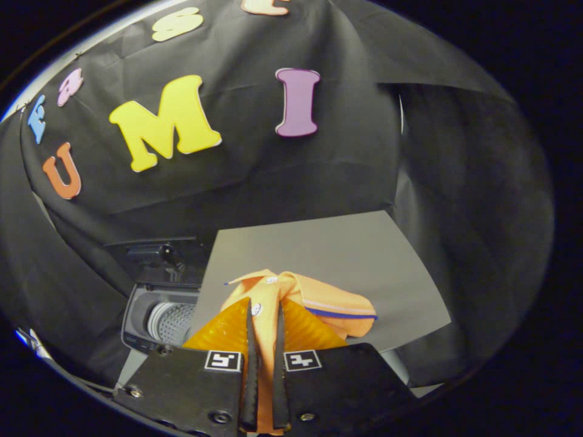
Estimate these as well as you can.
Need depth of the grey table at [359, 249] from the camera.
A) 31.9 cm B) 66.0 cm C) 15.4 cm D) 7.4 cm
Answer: A)
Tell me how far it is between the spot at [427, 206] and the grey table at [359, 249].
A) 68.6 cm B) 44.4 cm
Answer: B)
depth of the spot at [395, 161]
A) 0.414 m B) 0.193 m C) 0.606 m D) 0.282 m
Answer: C)
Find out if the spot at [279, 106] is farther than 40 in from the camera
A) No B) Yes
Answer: A)
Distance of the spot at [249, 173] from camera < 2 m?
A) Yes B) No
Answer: A)
